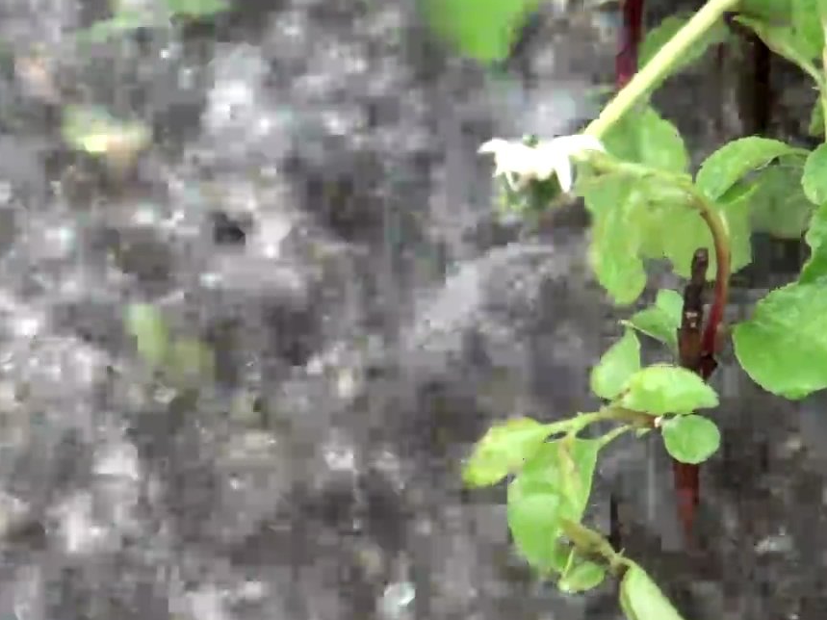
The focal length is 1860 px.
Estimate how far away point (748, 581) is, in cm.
40.5
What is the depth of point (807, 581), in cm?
40.4
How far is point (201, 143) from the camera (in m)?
0.443
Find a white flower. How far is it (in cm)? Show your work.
Position in the image: (539, 158)
Endpoints: (482, 152), (602, 150)
Size in the image = sqrt((602 - 482)^2 + (152 - 150)^2) = 120 px
Real size ≈ 2.0 cm
Depth = focal length * real size / size in the image = 1860 * 2.0 / 120 = 31.0 cm
